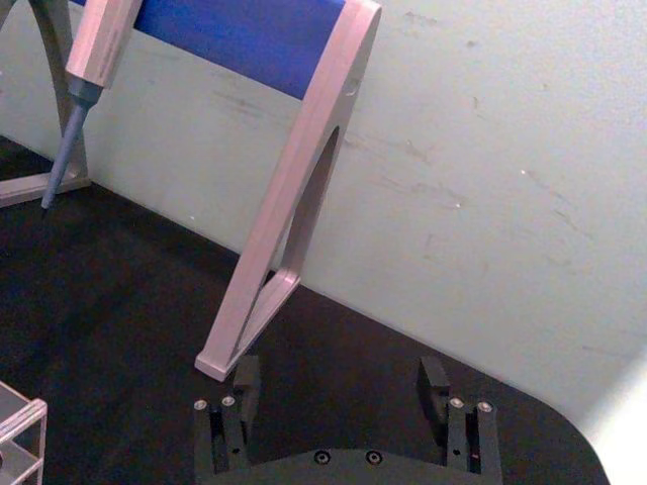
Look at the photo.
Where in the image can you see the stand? [293, 203]
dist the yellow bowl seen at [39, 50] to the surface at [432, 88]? I don't see any yellow bowl in this image.
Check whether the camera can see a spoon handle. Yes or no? No.
